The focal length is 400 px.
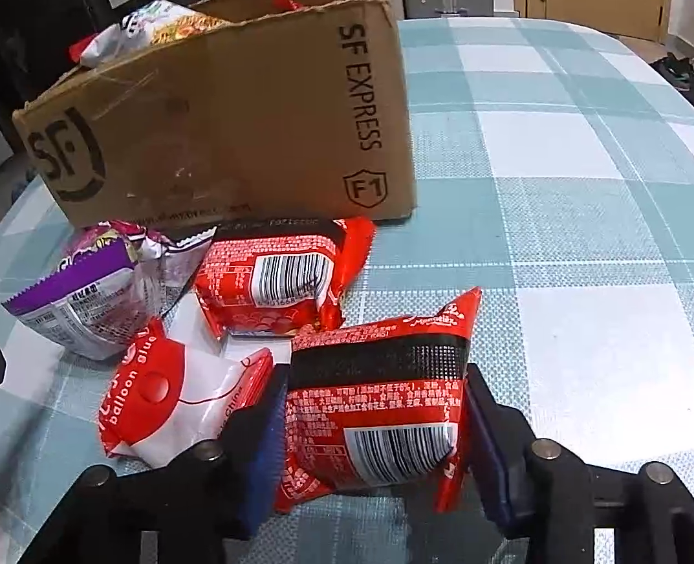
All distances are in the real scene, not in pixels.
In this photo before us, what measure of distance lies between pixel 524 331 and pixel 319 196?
4.03 inches

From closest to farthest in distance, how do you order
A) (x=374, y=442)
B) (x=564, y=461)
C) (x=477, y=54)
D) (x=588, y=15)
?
(x=564, y=461) < (x=374, y=442) < (x=477, y=54) < (x=588, y=15)

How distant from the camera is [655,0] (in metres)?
1.272

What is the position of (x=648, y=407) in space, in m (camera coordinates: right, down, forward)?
(0.106, 0.046, 0.106)

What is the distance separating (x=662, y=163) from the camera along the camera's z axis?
18.1 centimetres

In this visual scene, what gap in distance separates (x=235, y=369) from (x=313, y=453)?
0.044m

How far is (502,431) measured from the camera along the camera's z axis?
0.081 m

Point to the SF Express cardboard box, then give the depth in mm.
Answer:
(240,116), 142 mm

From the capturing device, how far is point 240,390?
0.126m

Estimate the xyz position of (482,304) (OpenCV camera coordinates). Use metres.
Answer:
(0.053, 0.009, 0.150)

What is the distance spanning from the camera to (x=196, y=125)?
0.145 meters

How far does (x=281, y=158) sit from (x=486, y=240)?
0.096 metres

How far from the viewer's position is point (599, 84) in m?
0.251

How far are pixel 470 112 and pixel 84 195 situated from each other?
0.802 feet

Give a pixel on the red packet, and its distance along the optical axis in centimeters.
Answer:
[376, 413], 9.7 centimeters

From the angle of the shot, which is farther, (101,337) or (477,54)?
(477,54)

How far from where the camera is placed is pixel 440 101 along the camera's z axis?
25.8cm

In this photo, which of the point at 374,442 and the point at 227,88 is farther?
the point at 227,88

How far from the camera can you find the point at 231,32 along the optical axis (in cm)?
11.4
